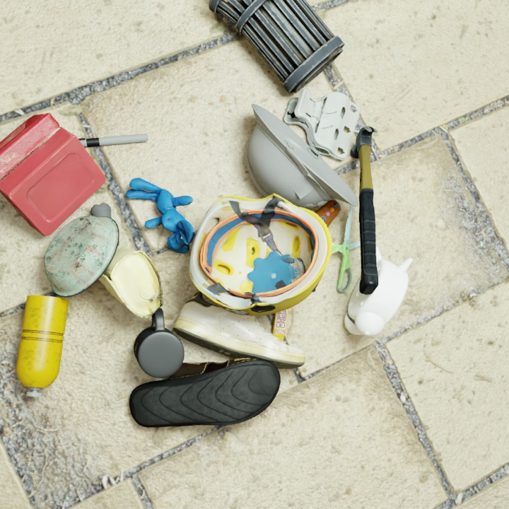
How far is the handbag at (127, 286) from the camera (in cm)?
110.0
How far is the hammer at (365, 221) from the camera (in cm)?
118.6
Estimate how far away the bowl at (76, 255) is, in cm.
108.8
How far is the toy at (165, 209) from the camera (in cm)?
116.8
